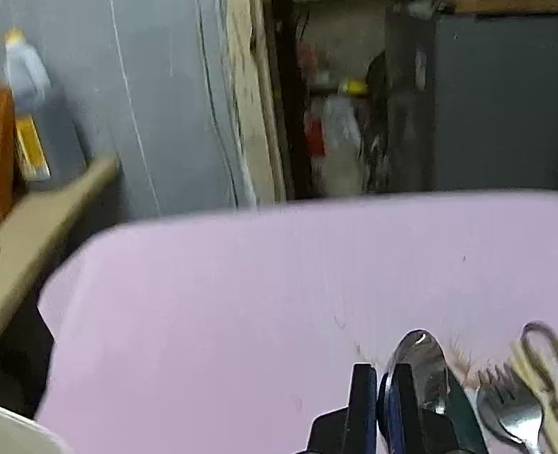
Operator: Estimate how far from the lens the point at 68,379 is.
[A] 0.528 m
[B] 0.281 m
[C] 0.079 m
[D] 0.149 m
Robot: B
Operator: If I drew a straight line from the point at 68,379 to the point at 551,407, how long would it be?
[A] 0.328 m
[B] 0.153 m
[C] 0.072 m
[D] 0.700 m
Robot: A
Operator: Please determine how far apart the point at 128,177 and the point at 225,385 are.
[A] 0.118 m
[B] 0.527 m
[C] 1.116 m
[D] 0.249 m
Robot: B
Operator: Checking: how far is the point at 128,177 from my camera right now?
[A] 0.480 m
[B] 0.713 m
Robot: B
